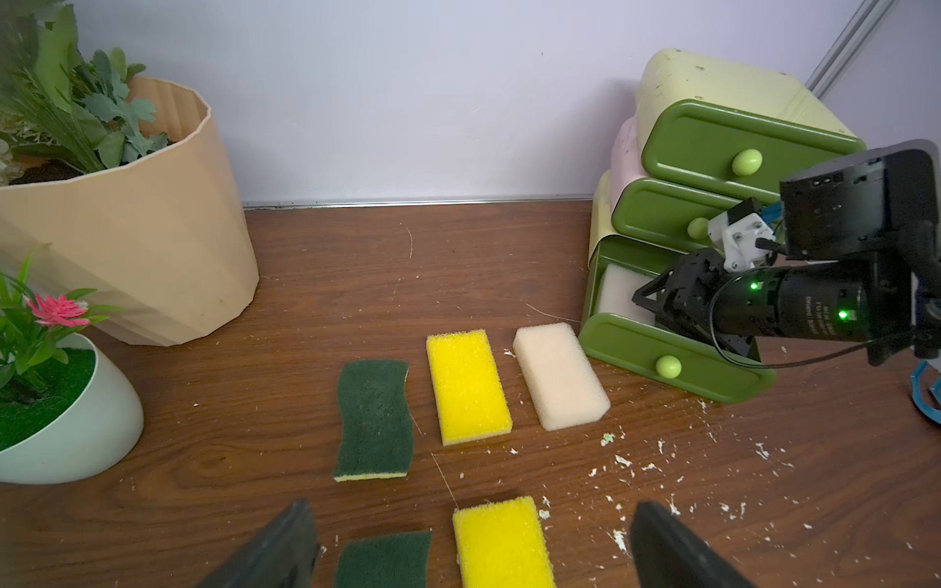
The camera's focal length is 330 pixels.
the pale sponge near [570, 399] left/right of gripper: Right
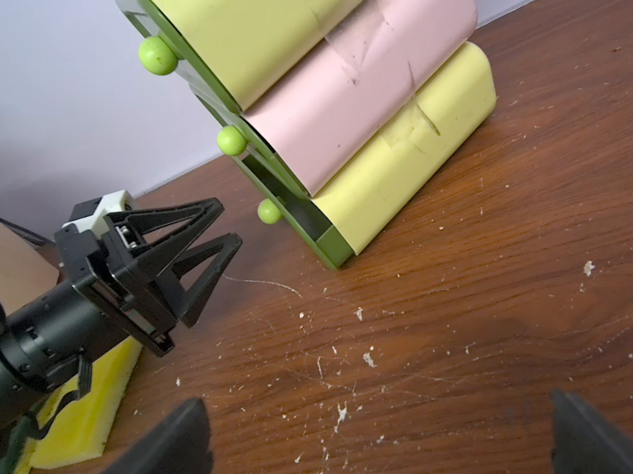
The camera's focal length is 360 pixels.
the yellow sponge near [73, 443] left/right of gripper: Left
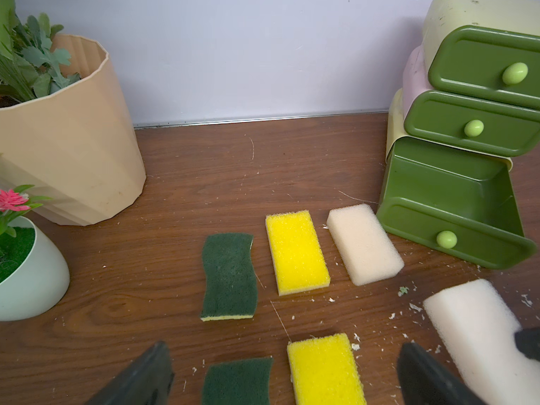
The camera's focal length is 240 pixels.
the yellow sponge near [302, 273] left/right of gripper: Right
